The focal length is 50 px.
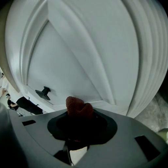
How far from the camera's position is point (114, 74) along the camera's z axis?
0.048 m

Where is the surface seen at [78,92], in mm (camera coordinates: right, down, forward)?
(-10, 14, 81)

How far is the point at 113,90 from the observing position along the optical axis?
2.49 inches

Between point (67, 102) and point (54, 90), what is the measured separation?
36 mm

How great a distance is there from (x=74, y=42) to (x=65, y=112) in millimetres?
99

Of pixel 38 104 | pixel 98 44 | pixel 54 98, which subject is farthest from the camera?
pixel 38 104

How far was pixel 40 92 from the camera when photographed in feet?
0.265

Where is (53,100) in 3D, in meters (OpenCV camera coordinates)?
(-0.095, 0.054, 0.137)

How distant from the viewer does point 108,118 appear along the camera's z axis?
63mm

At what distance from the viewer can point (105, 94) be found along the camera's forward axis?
0.237 ft

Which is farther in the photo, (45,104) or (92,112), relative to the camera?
(45,104)

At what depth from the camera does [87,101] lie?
9.9 cm

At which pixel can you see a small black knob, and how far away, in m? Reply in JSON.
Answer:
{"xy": [43, 93], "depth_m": 0.082}

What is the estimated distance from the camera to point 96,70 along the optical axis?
4.9 cm

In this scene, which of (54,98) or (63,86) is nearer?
(63,86)

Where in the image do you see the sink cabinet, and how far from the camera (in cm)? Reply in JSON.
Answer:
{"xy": [74, 55], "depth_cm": 4.2}

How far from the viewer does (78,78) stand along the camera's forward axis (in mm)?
62

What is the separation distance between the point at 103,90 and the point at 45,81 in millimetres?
99

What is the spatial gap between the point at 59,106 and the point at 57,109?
2.35 inches
